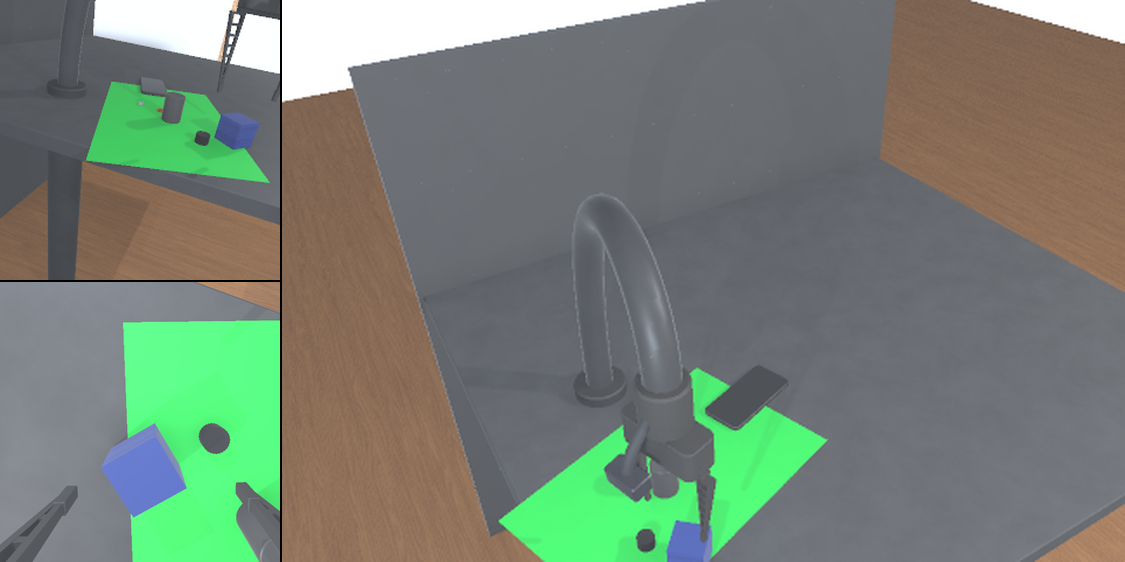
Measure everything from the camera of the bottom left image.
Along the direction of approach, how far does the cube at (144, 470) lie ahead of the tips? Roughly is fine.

About 4 cm.

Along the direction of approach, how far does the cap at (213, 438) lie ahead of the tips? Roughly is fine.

About 8 cm.

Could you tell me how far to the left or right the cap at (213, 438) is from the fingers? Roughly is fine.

Right: 5 cm.

